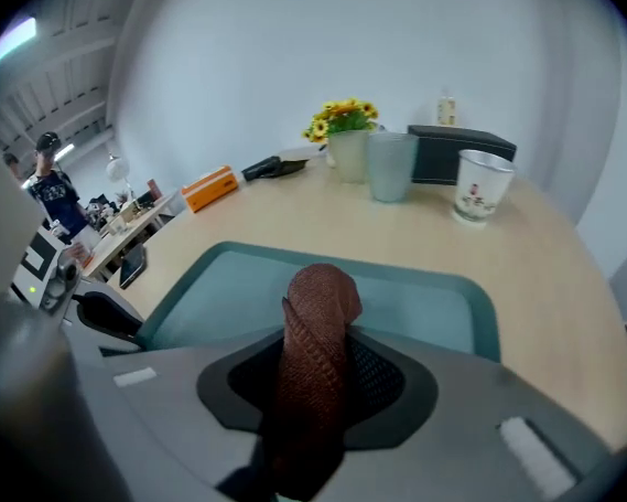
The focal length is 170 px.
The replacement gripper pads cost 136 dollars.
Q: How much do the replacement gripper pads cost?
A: The replacement gripper pads cost 136 dollars.
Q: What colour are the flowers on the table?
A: The flowers are yellow.
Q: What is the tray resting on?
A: The tray is resting on the table.
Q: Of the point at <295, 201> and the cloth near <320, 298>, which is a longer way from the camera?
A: the point at <295, 201>
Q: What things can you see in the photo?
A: I can see a table with a tray, cups, flowers, a black box, an orange box and a phone, a brown cloth in the gripper, and a person in the background.
